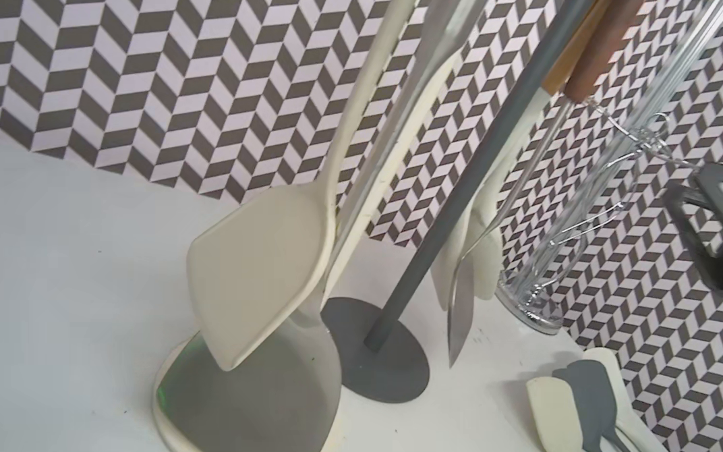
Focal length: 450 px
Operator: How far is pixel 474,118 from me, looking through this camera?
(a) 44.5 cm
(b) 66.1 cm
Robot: (b) 66.1 cm
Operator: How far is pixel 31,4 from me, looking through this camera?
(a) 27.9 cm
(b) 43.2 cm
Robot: (b) 43.2 cm
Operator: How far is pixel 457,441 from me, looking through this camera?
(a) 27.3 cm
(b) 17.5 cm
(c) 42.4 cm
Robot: (c) 42.4 cm
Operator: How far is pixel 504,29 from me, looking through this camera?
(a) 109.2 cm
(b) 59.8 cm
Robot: (b) 59.8 cm
